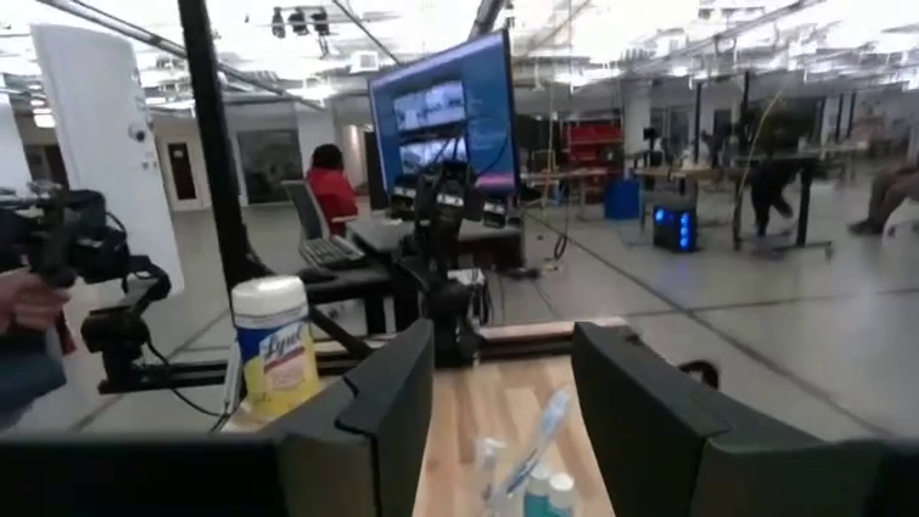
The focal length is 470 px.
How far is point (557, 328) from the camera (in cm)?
100.3
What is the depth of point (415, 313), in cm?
128.6
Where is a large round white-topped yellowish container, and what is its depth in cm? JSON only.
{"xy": [269, 299], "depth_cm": 68.8}
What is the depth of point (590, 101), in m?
5.726
